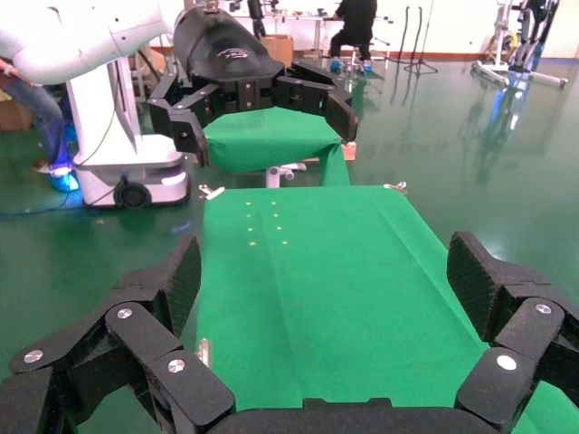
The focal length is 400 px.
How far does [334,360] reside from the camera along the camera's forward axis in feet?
2.027

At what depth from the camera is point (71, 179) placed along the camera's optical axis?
228.4cm

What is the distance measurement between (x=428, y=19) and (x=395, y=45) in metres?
0.460

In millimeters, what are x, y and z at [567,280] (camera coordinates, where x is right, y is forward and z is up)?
(1211, 1667, -278)

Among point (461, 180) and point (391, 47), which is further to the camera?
point (391, 47)

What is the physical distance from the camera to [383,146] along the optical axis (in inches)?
113.12

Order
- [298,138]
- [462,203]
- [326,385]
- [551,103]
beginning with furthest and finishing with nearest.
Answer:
1. [551,103]
2. [462,203]
3. [298,138]
4. [326,385]

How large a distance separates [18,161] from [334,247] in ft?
8.509

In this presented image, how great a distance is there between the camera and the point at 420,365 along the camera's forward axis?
1.993 feet

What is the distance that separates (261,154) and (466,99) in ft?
9.559

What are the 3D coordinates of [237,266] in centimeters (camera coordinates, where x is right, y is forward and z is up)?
(-10.7, 81.5, -10.2)

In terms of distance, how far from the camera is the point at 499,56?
4516mm

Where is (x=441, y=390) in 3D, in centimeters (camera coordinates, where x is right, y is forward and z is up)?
(22.4, 57.2, -25.7)

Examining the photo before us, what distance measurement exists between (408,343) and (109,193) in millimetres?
1862

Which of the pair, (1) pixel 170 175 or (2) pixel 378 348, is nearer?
(2) pixel 378 348

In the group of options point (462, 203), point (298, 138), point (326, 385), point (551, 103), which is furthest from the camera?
point (551, 103)

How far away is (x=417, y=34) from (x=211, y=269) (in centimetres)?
485.1

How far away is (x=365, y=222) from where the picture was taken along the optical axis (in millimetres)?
936

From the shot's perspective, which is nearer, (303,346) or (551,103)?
(303,346)

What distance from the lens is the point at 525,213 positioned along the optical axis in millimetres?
2104

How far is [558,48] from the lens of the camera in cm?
493.1

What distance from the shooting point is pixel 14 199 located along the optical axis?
7.216ft

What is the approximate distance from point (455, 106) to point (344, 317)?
3436 millimetres
